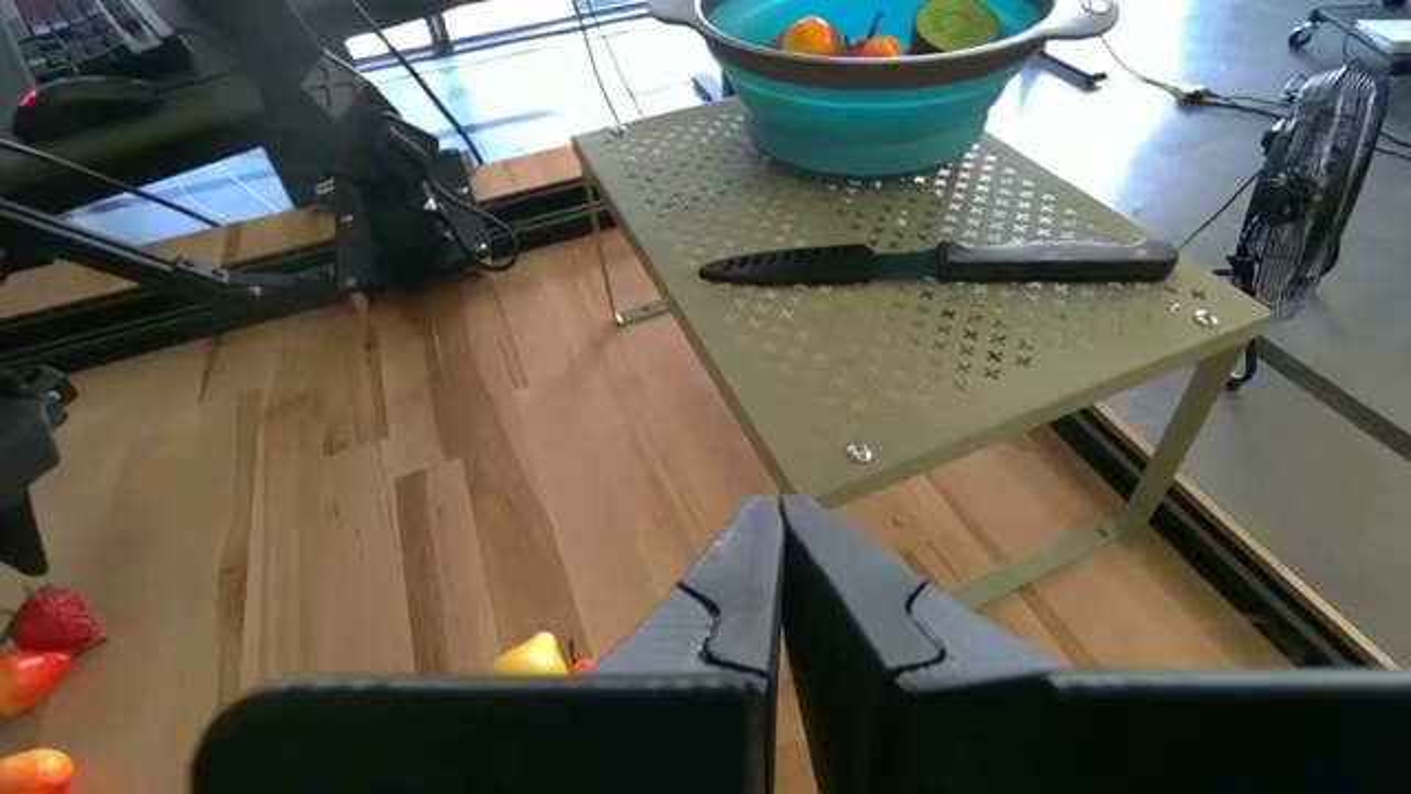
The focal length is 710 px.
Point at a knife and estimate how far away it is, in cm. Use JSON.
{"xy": [1021, 263], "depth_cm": 32.6}
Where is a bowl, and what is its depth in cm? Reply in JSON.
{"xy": [854, 117], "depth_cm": 34.8}
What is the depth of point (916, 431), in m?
0.272
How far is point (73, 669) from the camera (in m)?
0.377
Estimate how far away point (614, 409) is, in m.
0.496
